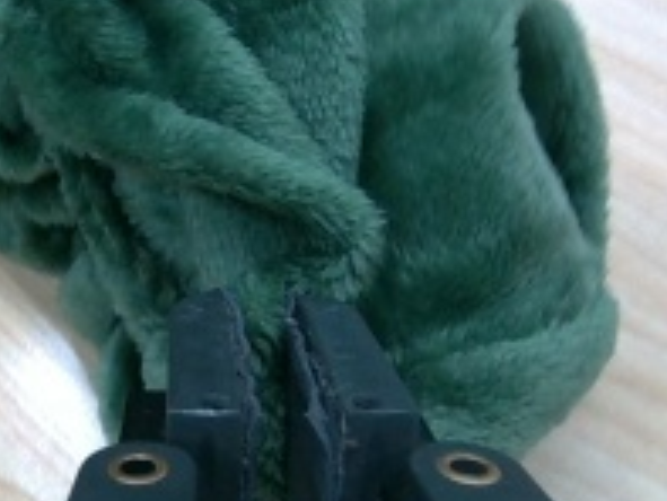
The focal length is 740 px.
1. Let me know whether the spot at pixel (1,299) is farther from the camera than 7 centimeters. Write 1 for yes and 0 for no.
1
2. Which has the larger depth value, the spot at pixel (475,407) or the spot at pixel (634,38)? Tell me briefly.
Farther: the spot at pixel (634,38)
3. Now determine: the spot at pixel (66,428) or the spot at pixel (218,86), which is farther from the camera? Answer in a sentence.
The spot at pixel (66,428) is farther.
